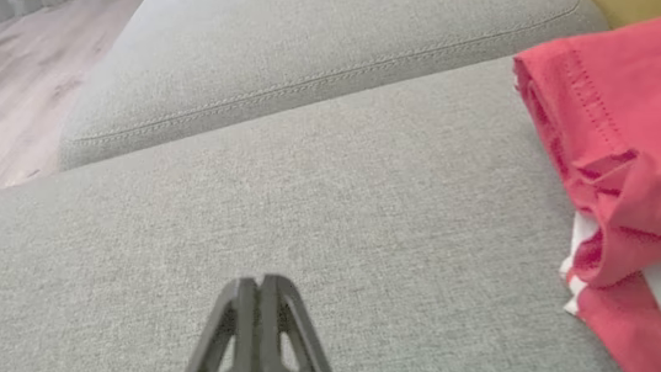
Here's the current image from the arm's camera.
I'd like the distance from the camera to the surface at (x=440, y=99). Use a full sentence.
The camera is separated from the surface at (x=440, y=99) by 36.9 centimetres.
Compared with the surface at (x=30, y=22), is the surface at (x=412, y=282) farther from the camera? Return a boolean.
False
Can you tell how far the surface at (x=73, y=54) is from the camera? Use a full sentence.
Looking through the camera, the surface at (x=73, y=54) is about 232.6 centimetres away.
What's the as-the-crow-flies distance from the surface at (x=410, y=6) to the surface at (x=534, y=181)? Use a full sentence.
The distance from the surface at (x=410, y=6) to the surface at (x=534, y=181) is 38.3 centimetres.
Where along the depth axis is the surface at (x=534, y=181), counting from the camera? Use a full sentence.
As far as I can tell, the surface at (x=534, y=181) is 26.4 centimetres from the camera.
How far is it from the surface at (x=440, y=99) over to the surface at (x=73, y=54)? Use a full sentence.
The Euclidean distance from the surface at (x=440, y=99) to the surface at (x=73, y=54) measures 227.6 centimetres.
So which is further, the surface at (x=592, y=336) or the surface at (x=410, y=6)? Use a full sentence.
Between the surface at (x=410, y=6) and the surface at (x=592, y=336), the one that lies farther from the camera is the surface at (x=410, y=6).
